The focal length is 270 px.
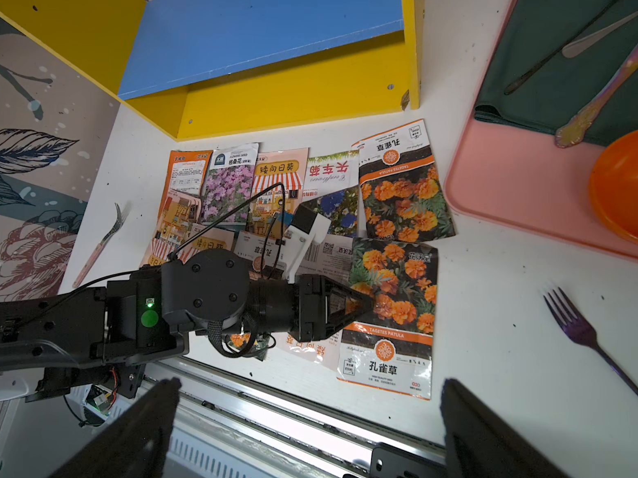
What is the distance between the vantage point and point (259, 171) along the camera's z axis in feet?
1.64

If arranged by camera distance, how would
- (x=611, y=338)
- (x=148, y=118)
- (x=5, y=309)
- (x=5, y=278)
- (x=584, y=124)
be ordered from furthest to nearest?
(x=5, y=278)
(x=148, y=118)
(x=584, y=124)
(x=611, y=338)
(x=5, y=309)

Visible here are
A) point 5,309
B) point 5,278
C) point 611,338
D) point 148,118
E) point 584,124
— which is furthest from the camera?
point 5,278

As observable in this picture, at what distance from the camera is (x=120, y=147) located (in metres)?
0.68

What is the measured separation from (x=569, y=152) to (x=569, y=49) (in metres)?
0.13

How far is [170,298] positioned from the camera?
0.21 m

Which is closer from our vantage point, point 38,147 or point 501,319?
point 501,319

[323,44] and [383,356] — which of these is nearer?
[323,44]

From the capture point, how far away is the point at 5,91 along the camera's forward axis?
0.57 m

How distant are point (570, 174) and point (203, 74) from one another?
19.44 inches

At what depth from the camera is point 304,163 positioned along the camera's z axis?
467 millimetres

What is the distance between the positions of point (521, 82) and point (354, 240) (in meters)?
0.29

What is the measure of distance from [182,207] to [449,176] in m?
0.48

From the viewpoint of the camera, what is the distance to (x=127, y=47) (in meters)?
0.48

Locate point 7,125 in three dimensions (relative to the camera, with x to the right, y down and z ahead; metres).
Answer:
(-0.702, -0.238, 0.578)

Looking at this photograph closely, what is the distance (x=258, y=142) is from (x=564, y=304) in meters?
0.49

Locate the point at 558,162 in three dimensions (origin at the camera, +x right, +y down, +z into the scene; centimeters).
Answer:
(28.5, -8.5, 34.4)

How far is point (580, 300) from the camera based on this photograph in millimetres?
310

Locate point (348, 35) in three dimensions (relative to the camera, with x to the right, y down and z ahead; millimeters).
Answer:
(33, -216, 312)

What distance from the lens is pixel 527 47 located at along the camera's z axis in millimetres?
384

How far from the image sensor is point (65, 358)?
215mm

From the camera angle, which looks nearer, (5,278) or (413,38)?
(413,38)

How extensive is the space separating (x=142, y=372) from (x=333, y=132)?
0.52 m
